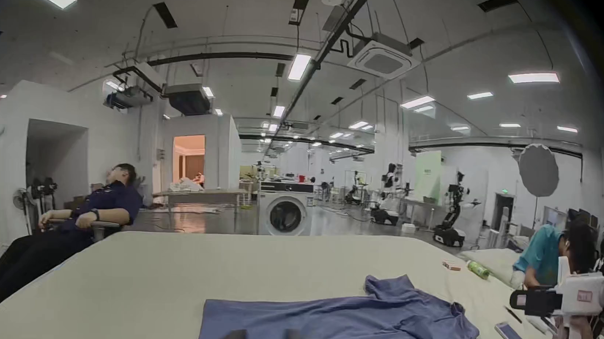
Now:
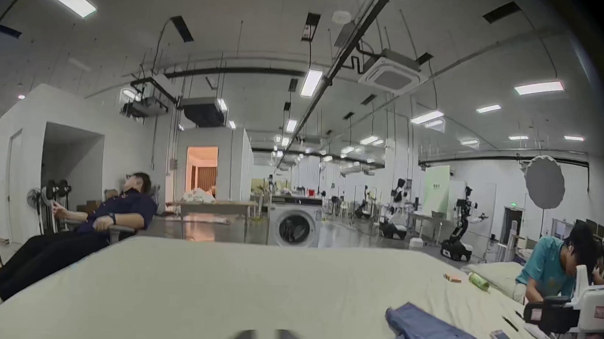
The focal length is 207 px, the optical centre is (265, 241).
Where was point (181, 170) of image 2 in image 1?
[167, 160]
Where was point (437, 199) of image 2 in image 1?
[428, 184]
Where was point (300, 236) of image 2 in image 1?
[291, 224]
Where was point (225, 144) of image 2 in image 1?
[212, 132]
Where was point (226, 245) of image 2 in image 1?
[216, 236]
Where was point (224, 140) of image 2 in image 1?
[211, 128]
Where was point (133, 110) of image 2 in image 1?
[116, 100]
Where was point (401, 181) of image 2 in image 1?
[392, 166]
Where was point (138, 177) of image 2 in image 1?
[123, 169]
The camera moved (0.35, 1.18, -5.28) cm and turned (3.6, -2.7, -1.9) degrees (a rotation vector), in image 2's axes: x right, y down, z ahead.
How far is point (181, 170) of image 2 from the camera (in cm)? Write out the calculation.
In image 1: (167, 160)
Lens distortion: too large to triangulate
Estimated depth ≈ 671.1 cm
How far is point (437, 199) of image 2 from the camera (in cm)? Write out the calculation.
In image 1: (428, 184)
Lens distortion: too large to triangulate
Estimated depth ≈ 417.7 cm
